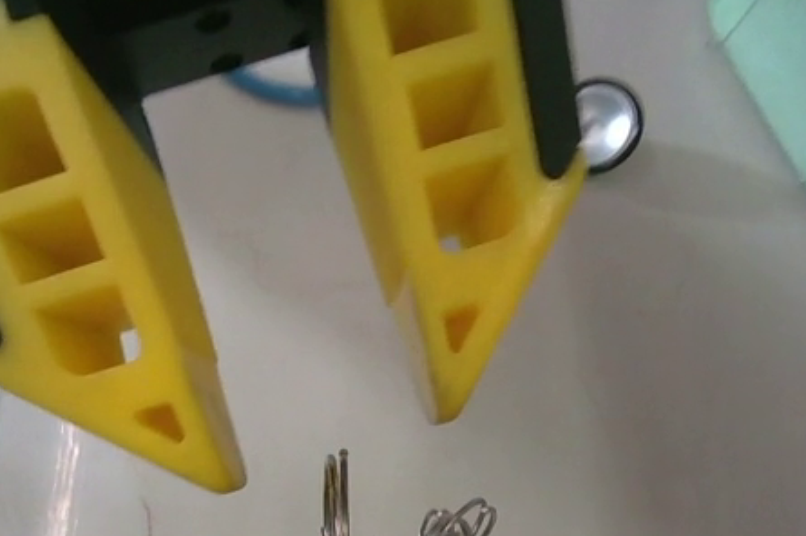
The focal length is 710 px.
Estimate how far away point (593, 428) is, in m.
0.30
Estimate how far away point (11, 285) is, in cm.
8.4
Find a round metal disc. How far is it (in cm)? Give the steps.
Position in the image: (609, 105)
Endpoints: (606, 80), (616, 164)
Size in pixels = √((616 − 606)² + (164 − 80)²) = 85 px
Physical size ≈ 4.1 cm
Depth = focal length × physical size / size in pixels = 710 × 4.1 / 85 = 34.2 cm
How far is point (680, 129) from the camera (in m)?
0.36
